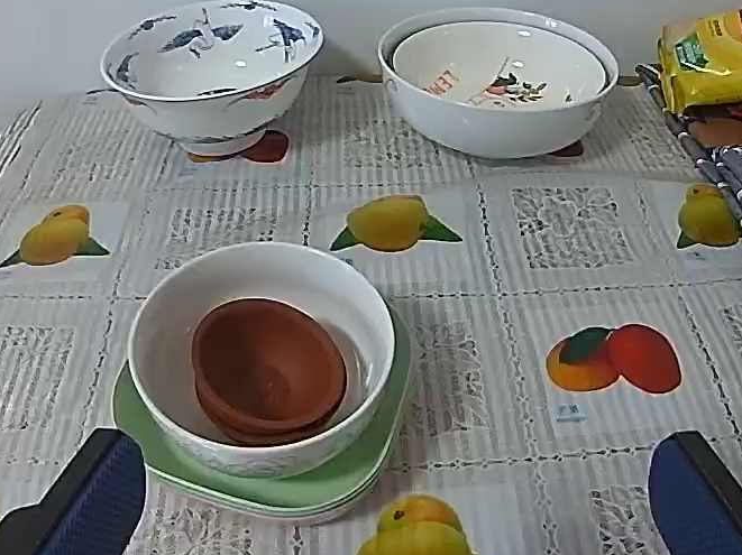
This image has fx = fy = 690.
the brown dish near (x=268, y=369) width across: 7.0 centimetres
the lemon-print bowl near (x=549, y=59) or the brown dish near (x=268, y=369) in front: the brown dish
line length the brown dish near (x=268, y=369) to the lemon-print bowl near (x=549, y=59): 40.6 centimetres
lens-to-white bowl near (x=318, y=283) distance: 34.6 centimetres
